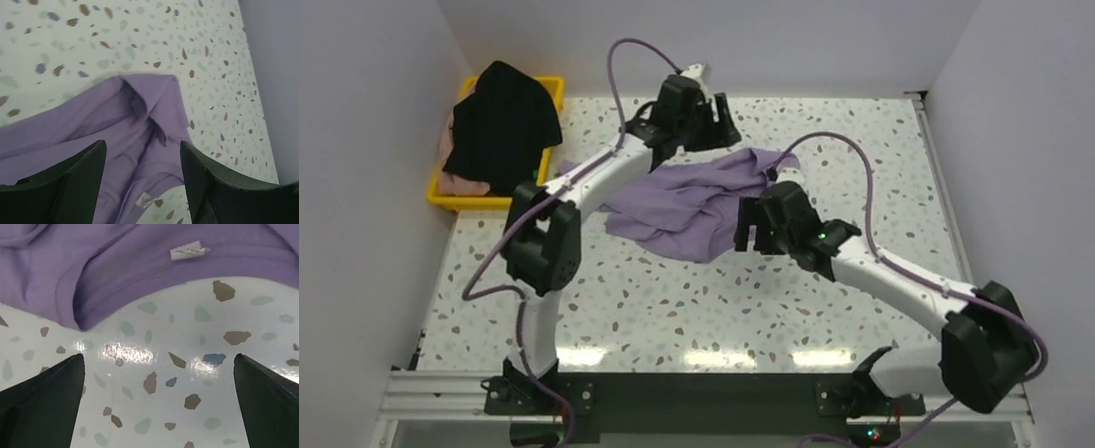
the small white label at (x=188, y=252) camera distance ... 0.23 m
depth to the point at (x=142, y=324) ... 0.25 m
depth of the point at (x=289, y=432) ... 0.09 m
